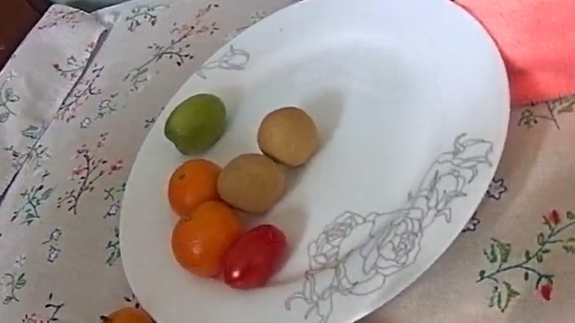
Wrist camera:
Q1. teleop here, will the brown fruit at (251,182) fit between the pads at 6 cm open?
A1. Yes

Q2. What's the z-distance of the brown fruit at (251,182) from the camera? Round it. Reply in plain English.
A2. 27 cm from the camera.

